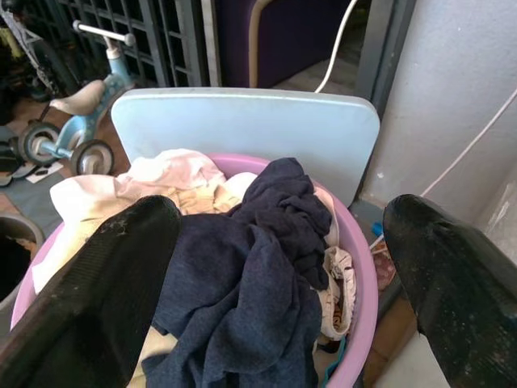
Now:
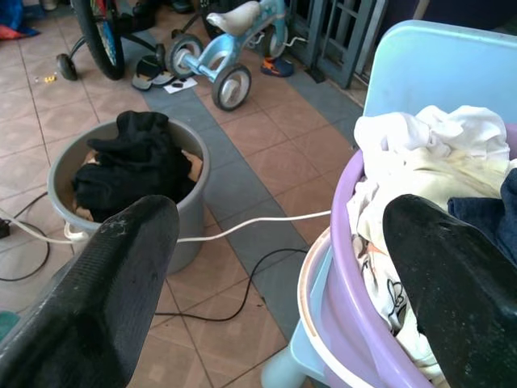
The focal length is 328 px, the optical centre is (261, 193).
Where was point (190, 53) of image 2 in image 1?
[47, 140]
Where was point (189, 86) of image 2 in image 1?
[54, 170]
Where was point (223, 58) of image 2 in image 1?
[79, 137]
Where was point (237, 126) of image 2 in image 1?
hidden
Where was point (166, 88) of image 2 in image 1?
[28, 179]
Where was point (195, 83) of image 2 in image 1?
[60, 166]
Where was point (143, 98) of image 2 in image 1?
[4, 194]
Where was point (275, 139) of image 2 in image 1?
hidden
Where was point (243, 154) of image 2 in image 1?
hidden
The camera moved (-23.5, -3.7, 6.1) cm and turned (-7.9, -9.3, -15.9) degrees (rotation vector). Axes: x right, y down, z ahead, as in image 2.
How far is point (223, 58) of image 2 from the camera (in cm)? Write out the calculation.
In image 1: (79, 137)
Lens distortion: small
Corrected for the turn = (79, 137) rotated by (7.9, 9.3, 15.9) degrees = (164, 55)
Parallax in x = 164 - 223 = -59 px
Pixels from centre = 164 - 261 = -97 px
Depth = (focal length × move right - pixels from centre × move ahead) / parallax = (328 × (-23.5) - (-97) × 6.1) / (-59) = (-7708 - (-591.7)) / (-59) = -7116.3 / (-59) = 120.6 cm
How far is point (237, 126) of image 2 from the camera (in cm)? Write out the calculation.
In image 1: hidden, so can't triangulate
Depth by eye ≈ 115.6 cm
